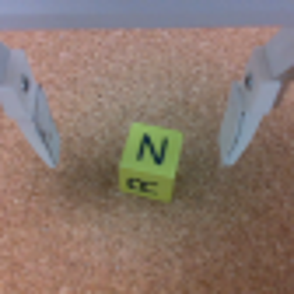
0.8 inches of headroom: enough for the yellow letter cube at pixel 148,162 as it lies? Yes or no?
No

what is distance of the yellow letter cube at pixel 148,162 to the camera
9 inches

